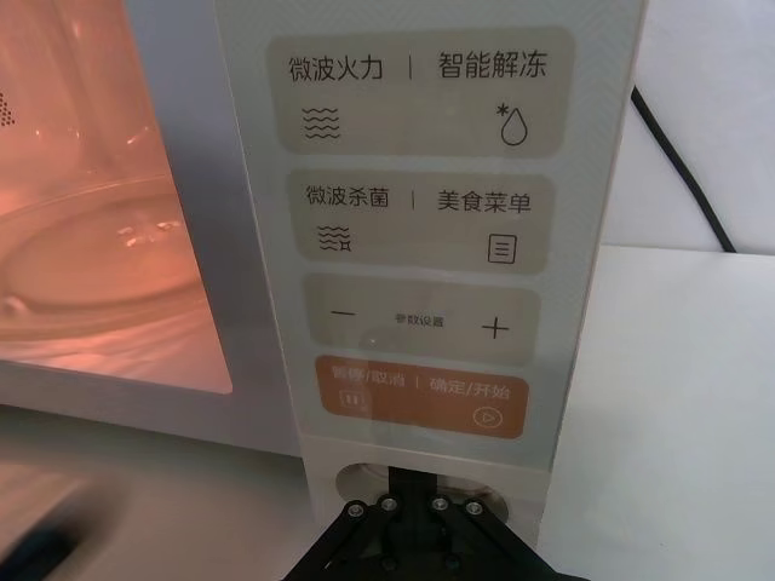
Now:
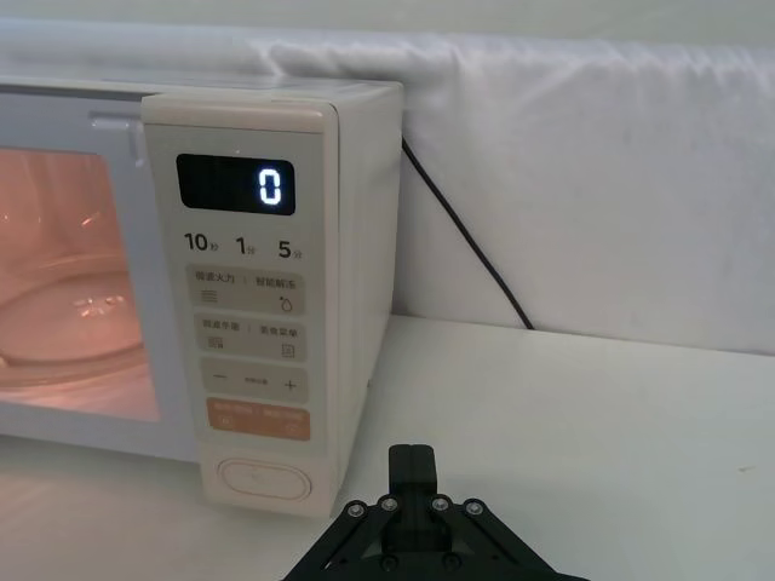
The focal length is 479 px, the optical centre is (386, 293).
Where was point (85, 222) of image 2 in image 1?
[131, 140]
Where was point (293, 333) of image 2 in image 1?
[521, 203]
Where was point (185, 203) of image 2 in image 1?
out of view
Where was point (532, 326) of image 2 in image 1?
[732, 247]
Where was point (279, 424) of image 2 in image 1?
[459, 405]
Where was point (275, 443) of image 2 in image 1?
[447, 439]
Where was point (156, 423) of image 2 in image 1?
[230, 395]
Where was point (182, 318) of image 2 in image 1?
[263, 189]
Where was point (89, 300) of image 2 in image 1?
[135, 226]
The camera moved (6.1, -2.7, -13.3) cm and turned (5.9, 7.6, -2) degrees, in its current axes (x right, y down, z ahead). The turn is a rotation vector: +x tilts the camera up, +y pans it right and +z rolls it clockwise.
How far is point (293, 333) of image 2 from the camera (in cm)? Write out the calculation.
In image 1: (521, 203)
Lens distortion: small
Corrected for the turn = (521, 203) rotated by (-5.9, -7.6, 2) degrees = (455, 259)
Shift in x = 455 − 293 = 162 px
Pixels from centre = 455 − 386 = 69 px
Depth = (focal length × move right − pixels from centre × move ahead) ÷ shift = (479 × 6.1 − 69 × (-13.3)) ÷ 162 = (2921.9 − (-917.7)) ÷ 162 = 3839.6 ÷ 162 = 23.7 cm
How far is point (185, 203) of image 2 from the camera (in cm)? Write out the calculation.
In image 1: out of view, so can't triangulate
Depth ≈ 21.4 cm
